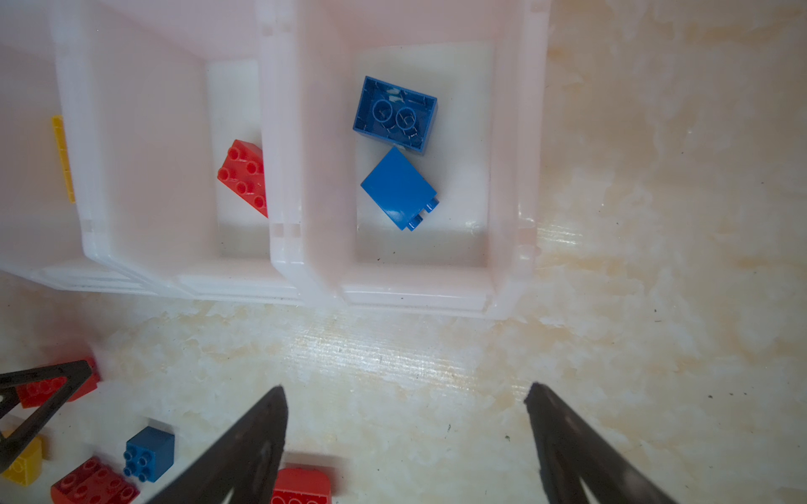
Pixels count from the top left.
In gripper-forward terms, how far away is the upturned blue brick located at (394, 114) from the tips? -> 5.4 in forward.
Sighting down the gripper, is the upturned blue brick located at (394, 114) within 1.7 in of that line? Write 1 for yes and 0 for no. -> 0
